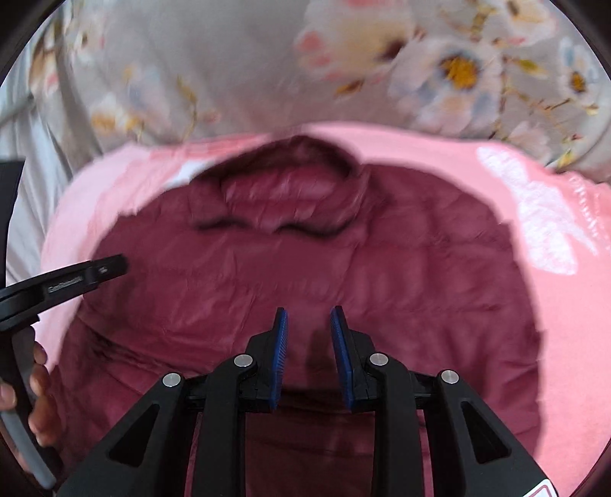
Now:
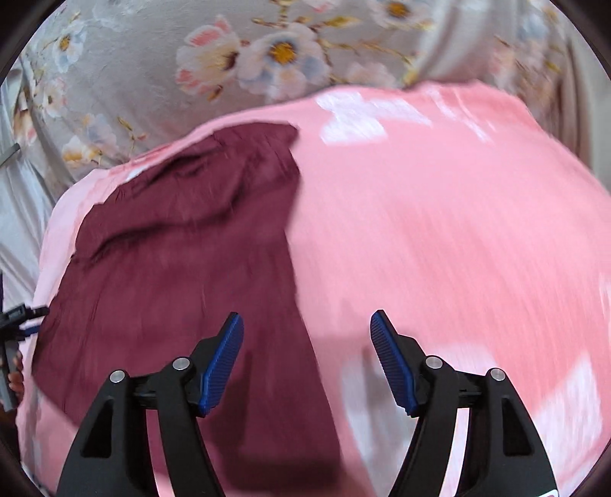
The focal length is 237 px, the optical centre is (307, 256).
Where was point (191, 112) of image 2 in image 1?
[300, 102]
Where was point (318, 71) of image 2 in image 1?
[487, 114]
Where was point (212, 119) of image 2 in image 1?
[328, 120]
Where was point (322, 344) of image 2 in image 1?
out of view
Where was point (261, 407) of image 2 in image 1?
out of view
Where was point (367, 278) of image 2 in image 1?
out of view
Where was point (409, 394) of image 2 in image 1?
on the gripper
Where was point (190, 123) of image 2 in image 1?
[293, 118]
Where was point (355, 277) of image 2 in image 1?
out of view
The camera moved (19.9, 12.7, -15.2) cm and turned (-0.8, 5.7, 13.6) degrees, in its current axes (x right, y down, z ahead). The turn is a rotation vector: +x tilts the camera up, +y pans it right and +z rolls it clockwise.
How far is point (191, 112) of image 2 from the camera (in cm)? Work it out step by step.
Same point in image 1: (300, 102)
Lens distortion: too large to triangulate
Estimated depth ≈ 48.3 cm
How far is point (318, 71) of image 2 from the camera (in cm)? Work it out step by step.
Same point in image 1: (487, 114)
Lens distortion: too large to triangulate
Estimated depth ≈ 44.8 cm
